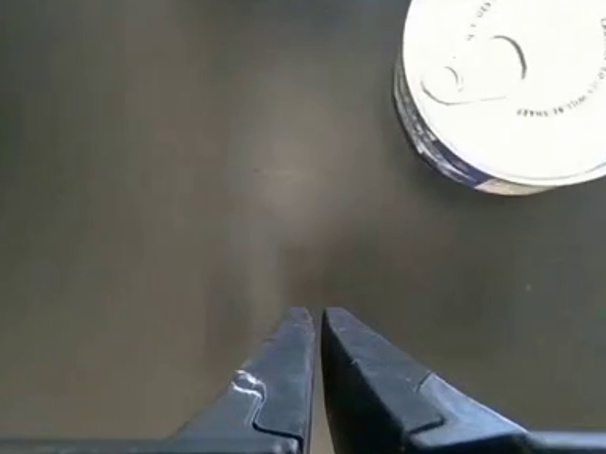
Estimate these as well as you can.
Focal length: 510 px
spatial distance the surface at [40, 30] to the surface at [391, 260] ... 17.0 cm
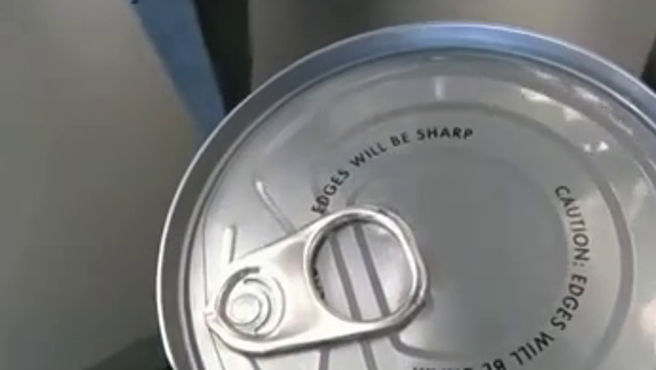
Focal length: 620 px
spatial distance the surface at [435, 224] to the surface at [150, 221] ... 10.1 cm
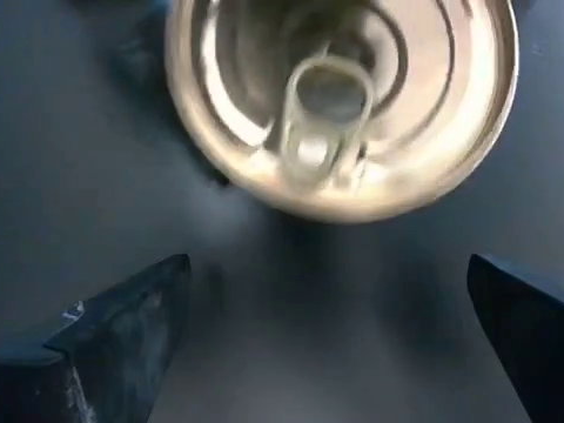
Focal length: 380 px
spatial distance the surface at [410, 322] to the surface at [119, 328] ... 9.5 cm
